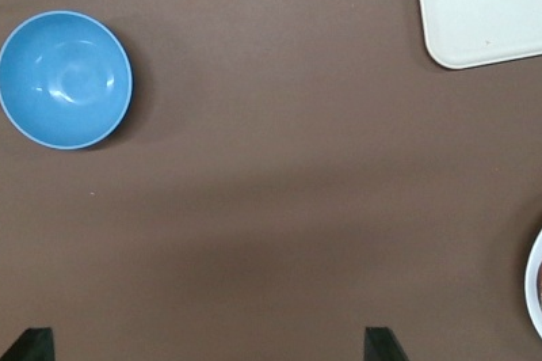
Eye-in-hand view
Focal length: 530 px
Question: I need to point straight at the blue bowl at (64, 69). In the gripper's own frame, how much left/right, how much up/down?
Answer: left by 17.9 centimeters / up by 10.2 centimeters

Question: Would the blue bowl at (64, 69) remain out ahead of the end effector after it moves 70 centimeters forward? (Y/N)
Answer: N

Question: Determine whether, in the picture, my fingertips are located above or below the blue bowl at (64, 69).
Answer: below

